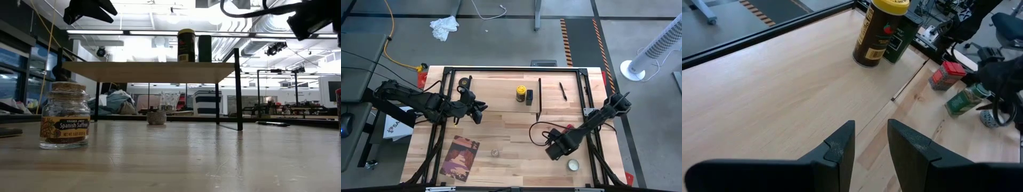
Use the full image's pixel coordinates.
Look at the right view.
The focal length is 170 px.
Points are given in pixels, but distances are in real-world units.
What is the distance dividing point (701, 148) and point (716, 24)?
69.75 inches

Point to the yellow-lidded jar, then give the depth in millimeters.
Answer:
(879,31), 239 millimeters

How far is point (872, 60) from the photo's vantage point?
0.28 metres

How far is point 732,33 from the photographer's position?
4.729 ft

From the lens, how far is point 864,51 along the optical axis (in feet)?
0.89

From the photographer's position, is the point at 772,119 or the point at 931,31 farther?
the point at 931,31

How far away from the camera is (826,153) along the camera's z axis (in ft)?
0.21

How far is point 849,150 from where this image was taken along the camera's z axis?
7.9cm

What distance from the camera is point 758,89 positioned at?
0.21m

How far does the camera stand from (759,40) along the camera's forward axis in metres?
0.44

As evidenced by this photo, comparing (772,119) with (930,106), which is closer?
(772,119)

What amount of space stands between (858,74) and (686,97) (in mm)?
211

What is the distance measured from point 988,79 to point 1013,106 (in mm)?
75

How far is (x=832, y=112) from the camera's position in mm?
221

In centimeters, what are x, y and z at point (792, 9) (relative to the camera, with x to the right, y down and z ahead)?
(-66.0, -94.4, 184.8)

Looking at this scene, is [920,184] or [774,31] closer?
[920,184]

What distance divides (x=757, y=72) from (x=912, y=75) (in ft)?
0.82

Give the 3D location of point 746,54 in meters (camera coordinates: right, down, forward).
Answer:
(-0.148, -0.059, 0.236)
